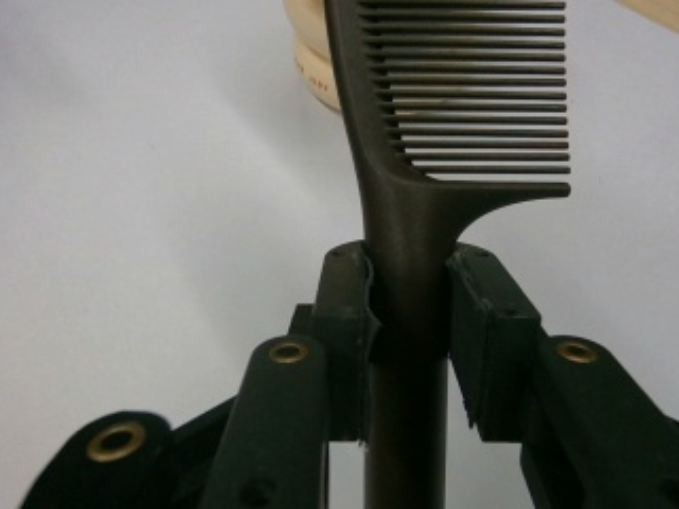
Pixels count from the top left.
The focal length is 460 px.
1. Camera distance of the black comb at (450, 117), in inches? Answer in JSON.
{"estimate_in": 3.7}
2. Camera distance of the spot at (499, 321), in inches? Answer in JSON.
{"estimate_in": 2.8}
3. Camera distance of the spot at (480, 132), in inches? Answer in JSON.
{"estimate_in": 3.7}
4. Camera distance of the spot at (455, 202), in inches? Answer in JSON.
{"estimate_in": 3.6}
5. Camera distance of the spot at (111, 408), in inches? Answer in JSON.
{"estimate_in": 7.4}
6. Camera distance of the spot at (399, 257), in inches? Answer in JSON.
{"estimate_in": 3.7}
